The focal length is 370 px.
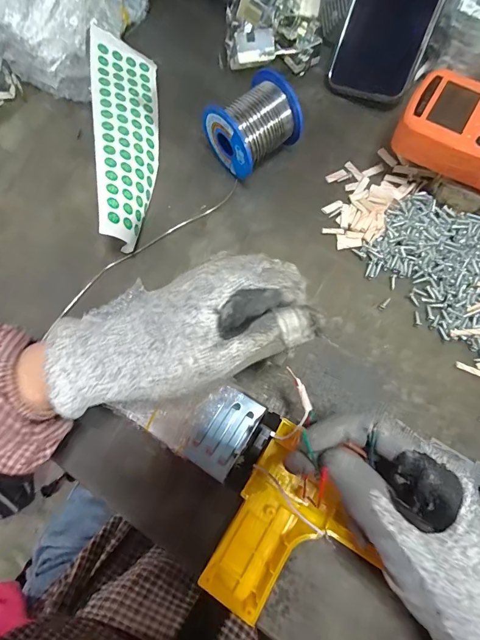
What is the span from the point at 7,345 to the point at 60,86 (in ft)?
0.936

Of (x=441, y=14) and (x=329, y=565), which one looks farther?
(x=441, y=14)

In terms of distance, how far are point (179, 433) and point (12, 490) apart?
0.352ft

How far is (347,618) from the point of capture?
0.822 feet

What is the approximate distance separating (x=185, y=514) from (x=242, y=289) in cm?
18.4

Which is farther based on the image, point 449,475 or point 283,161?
point 283,161

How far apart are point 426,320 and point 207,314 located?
0.208 metres

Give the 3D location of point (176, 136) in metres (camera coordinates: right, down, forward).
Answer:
(-0.060, -0.175, 0.351)

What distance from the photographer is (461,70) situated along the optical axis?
34.6 cm

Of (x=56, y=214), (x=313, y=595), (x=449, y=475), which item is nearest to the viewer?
(x=449, y=475)

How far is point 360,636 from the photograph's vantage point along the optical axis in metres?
0.247

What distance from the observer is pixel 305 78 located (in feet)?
1.215

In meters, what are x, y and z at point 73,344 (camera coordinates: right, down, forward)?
(-0.088, 0.013, 0.193)

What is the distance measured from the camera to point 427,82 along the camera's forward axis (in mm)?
290

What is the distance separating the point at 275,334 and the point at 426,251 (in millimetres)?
197

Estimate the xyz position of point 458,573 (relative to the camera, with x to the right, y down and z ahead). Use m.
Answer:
(0.099, 0.115, 0.166)

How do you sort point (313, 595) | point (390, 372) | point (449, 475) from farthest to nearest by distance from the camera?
point (390, 372) → point (313, 595) → point (449, 475)

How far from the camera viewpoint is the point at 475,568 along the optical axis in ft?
0.546

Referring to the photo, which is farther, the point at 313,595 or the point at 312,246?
the point at 312,246

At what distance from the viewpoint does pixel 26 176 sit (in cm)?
34.2

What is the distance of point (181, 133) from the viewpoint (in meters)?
0.353

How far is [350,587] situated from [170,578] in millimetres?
201

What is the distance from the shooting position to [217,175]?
34.0 cm
